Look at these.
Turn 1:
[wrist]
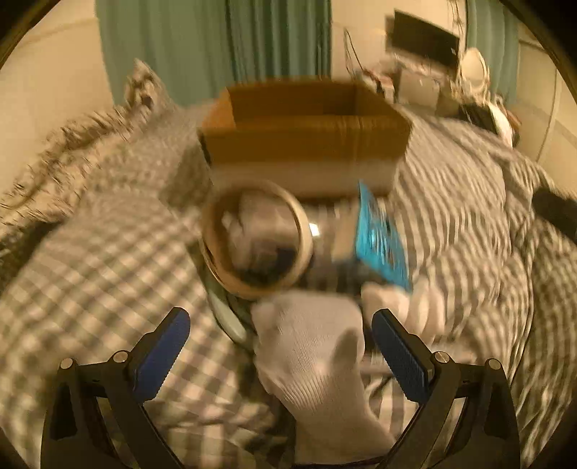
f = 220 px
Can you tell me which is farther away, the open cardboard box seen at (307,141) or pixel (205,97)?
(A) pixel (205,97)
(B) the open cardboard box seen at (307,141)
(A)
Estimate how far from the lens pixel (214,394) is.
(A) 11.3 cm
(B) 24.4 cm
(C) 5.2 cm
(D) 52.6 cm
(A)
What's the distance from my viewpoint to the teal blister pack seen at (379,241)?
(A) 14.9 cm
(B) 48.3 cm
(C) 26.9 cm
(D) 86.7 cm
(A)
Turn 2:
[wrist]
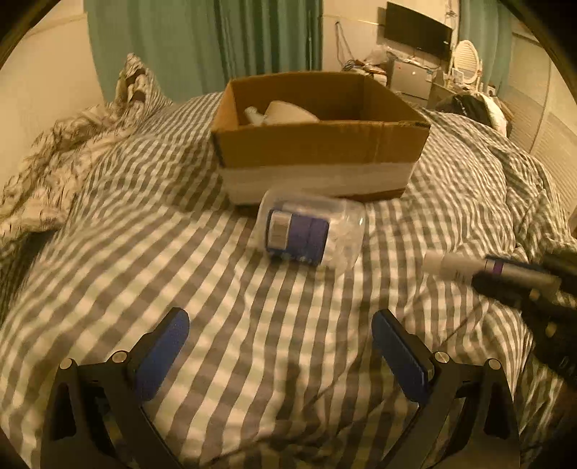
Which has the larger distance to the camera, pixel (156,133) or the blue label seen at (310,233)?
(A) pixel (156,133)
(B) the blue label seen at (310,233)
(A)
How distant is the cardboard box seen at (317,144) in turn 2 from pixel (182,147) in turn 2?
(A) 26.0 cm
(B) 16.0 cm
(A)
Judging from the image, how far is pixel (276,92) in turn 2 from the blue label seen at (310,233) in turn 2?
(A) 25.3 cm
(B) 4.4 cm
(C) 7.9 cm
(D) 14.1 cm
(A)
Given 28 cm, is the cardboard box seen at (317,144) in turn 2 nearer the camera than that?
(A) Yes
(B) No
(A)
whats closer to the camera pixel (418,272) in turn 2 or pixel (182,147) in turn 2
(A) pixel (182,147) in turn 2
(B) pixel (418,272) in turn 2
(B)
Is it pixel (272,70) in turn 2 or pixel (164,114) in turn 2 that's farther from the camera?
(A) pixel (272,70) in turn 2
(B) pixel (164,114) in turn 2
(A)
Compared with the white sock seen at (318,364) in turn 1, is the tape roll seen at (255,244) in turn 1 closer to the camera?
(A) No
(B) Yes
(A)
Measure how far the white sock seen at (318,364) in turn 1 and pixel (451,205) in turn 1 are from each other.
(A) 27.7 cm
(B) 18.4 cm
(A)
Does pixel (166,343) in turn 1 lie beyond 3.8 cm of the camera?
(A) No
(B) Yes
(B)
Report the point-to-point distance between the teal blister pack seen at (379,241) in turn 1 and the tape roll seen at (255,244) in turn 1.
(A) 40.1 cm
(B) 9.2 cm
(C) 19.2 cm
(B)
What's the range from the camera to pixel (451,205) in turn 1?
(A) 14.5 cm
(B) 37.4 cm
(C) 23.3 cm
(C)
